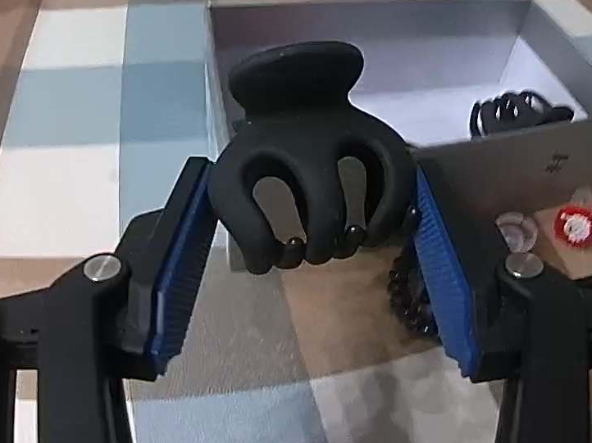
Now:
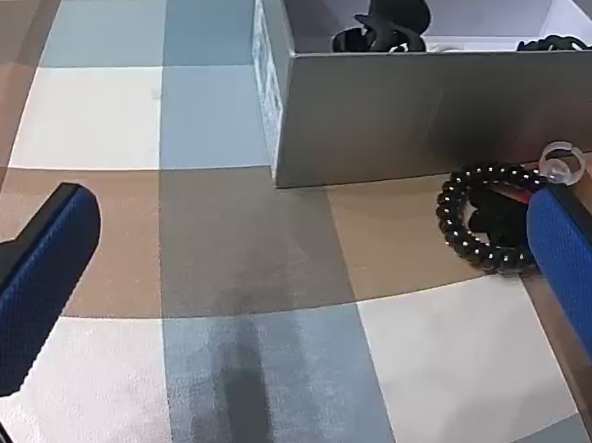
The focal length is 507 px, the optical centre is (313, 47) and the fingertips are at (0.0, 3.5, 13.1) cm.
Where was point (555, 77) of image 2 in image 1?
[507, 154]
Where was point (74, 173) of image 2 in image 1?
[42, 260]
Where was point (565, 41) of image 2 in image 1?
[523, 97]
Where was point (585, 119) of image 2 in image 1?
[542, 183]
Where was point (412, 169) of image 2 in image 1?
[363, 247]
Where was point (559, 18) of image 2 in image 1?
[519, 68]
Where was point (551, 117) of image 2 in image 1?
[506, 186]
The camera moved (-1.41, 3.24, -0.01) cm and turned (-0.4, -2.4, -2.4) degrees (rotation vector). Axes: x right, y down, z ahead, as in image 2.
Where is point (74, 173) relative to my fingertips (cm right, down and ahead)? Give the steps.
Same point in image 1: (42, 260)
Lens distortion: too large to triangulate
Depth ≈ 17.7 cm
Right of the camera ≈ -9.3 cm
Down from the camera ≈ 4.9 cm
Offset = (right, down, depth) - fingertips = (-9.3, 4.9, 17.7) - (0.0, 3.5, 13.1) = (-9.3, 1.4, 4.6) cm
Between the fingers? no
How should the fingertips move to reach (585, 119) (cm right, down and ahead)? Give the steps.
Same point in image 1: (542, 183)
Lens distortion: too large to triangulate
Depth ≈ 20.4 cm
Right of the camera ≈ 12.4 cm
Down from the camera ≈ 3.3 cm
Offset = (right, down, depth) - fingertips = (12.4, 3.3, 20.4) - (0.0, 3.5, 13.1) = (12.4, -0.2, 7.3) cm
Between the fingers? no
